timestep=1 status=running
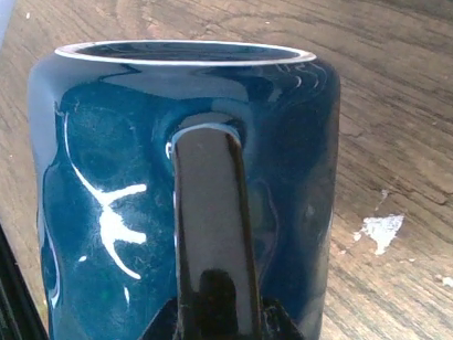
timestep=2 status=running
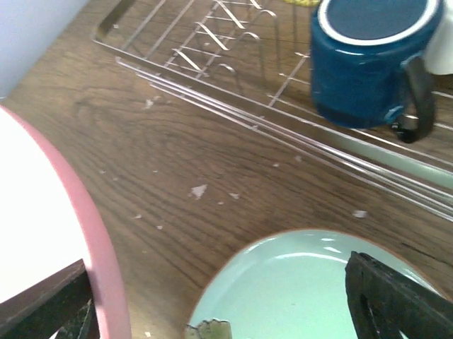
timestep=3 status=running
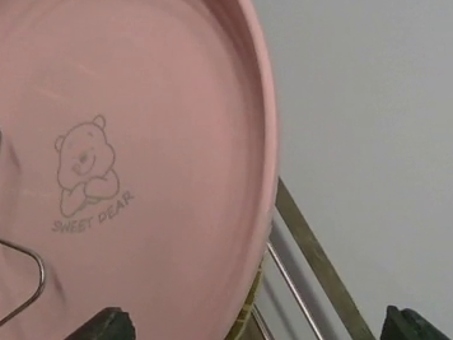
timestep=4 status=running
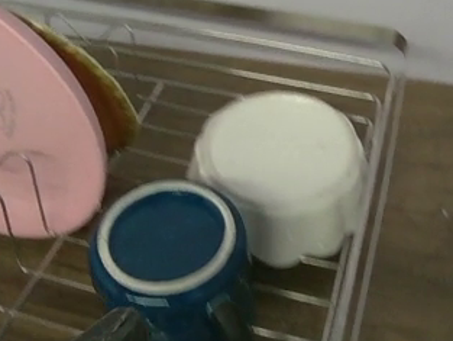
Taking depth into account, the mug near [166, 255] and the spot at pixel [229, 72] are 30 cm apart.
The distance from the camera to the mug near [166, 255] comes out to 30 cm.
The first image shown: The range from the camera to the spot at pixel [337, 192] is 19 cm.
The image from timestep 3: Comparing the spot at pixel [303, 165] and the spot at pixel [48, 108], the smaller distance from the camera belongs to the spot at pixel [48, 108].
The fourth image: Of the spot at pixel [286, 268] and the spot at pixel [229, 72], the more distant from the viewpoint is the spot at pixel [229, 72].
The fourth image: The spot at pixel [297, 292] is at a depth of 40 cm.
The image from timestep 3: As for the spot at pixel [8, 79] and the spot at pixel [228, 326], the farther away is the spot at pixel [8, 79].
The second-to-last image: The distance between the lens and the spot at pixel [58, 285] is 20 cm.
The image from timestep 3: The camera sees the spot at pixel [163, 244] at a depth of 18 cm.
